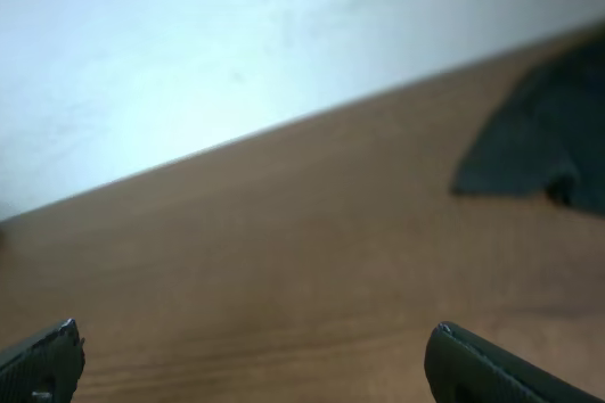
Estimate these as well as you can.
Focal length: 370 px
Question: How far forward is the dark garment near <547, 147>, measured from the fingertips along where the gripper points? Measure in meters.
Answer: 0.251 m

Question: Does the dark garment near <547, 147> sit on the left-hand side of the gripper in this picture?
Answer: No

